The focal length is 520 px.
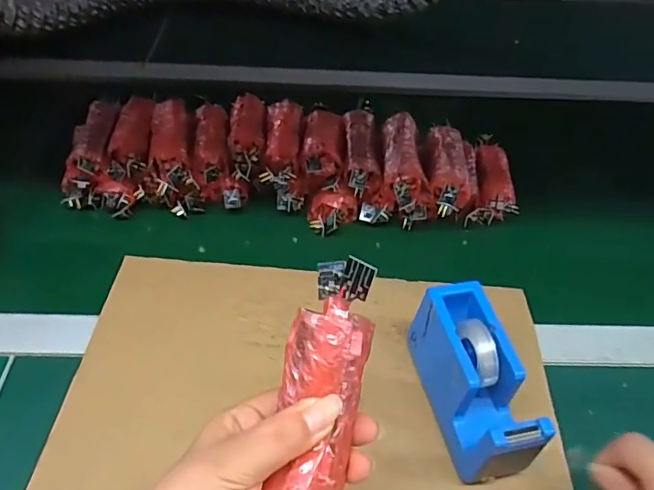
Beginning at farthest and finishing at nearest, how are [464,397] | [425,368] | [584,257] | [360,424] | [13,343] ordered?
[584,257], [13,343], [425,368], [464,397], [360,424]

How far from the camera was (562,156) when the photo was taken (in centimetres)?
120.2

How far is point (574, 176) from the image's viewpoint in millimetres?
1221

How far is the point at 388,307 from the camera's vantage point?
48.4 centimetres

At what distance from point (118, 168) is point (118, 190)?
0.082ft

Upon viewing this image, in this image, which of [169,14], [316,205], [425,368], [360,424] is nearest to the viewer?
[360,424]

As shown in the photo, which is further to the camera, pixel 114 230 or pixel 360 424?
pixel 114 230

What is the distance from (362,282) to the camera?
0.260 m

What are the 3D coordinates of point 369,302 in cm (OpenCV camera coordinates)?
(4.0, 5.4, 48.4)

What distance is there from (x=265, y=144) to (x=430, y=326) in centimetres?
27.7

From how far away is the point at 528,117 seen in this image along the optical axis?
118.6 cm

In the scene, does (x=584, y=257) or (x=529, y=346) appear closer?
(x=529, y=346)

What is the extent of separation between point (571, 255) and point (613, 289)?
11.2cm

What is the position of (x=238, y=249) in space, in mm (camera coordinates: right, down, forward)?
(-103, 6, 603)

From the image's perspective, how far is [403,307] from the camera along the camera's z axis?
0.484 m

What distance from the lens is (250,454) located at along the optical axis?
8.72 inches

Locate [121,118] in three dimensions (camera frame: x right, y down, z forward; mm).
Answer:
(-231, -142, 578)

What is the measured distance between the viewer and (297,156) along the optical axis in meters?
0.559

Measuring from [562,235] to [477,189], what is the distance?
69.4 centimetres

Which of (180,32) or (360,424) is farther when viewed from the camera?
(180,32)

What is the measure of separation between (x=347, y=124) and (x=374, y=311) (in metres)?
0.230

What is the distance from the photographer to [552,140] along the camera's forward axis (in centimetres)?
118.0

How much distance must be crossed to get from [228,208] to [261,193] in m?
0.041
